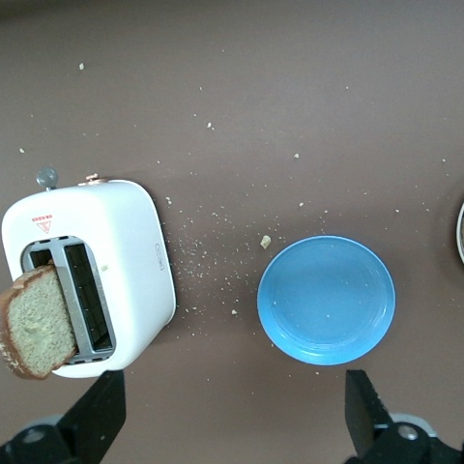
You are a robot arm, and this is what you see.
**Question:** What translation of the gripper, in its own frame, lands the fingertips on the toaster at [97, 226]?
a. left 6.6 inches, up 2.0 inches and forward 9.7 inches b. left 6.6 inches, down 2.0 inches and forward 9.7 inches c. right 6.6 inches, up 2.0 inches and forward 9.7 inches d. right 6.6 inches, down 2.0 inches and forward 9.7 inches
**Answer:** a.

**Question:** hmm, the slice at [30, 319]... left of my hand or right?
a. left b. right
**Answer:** a.

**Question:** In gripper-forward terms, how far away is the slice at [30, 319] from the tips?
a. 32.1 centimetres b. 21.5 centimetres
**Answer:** b.

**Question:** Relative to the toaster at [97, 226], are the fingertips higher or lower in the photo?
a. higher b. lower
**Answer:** b.

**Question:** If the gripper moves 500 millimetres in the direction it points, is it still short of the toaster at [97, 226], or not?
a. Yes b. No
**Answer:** b.

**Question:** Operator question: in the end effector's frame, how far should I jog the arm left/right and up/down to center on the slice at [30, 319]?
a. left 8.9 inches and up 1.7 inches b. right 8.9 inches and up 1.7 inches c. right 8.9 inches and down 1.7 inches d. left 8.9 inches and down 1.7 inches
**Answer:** d.

